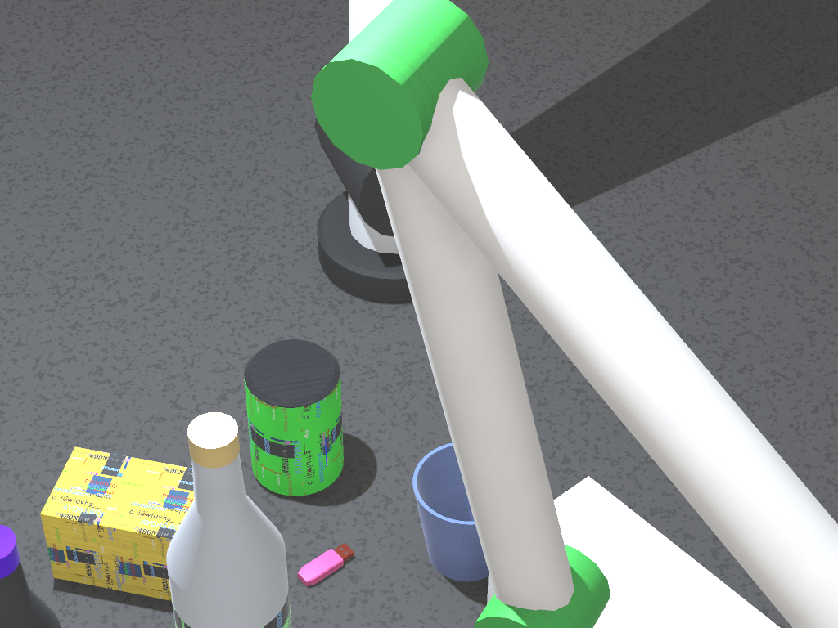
I need the depth offset of the spot at pixel (240, 366) relative to the bottle seen at (225, 542), please.
(A) 0.43 meters (B) 0.22 meters
-> (A)
What's the range from the camera to the spot at pixel (416, 477)?
(A) 2.96 meters (B) 1.33 meters (C) 0.89 meters (D) 1.98 meters
-> (B)
Depth to the can seen at (295, 417), please.
(A) 2.21 meters (B) 3.61 meters (C) 0.83 meters (D) 1.35 meters
-> (D)
Camera distance of the box seen at (115, 521)?
(A) 0.70 meters (B) 1.30 meters
-> (B)
Range to the spot at pixel (131, 599)?
(A) 0.76 meters (B) 1.35 meters
-> (B)
